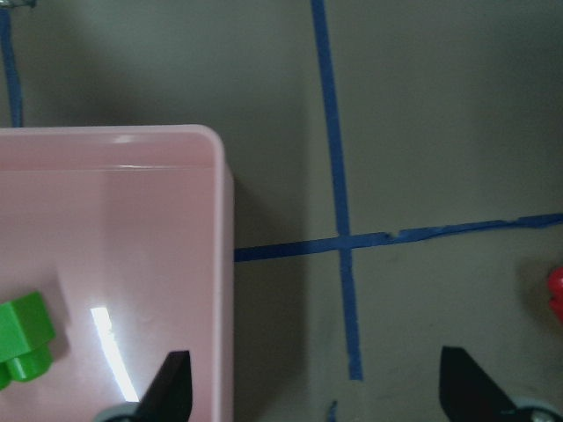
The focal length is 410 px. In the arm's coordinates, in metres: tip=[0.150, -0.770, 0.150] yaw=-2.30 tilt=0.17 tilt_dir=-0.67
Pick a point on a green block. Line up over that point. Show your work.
Green block: pixel (26, 327)
Spot straight below the gripper: (303, 302)
Error right in the picture ≈ -0.193 m
Error up in the picture ≈ -0.009 m
Picture right, in the arm's axes = (cos(yaw), sin(yaw)) = (cos(-2.30), sin(-2.30)) = (-0.666, -0.746)
Picture up, in the arm's axes = (-sin(yaw), cos(yaw)) = (0.746, -0.666)
Move = error right × picture right + error up × picture up = -0.193 × (-0.666, -0.746) + (-0.009) × (0.746, -0.666) = (0.122, 0.150) m
New position = tip + move = (0.150, -0.770) + (0.122, 0.150) = (0.272, -0.620) m
Distance to move = √(0.122² + 0.150²) = 0.193 m
Lined up already (within 0.02 m)? 0.193 ≥ 0.02, so no
